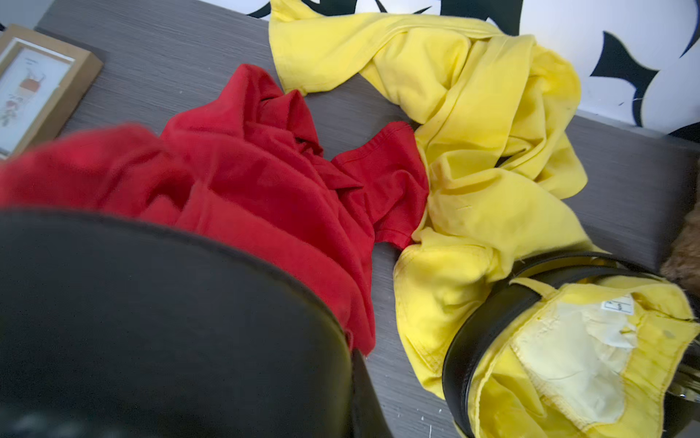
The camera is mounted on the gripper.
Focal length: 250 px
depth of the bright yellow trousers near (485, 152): 0.29m.
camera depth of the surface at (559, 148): 0.31m.
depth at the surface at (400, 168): 0.31m.
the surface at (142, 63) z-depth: 0.39m.
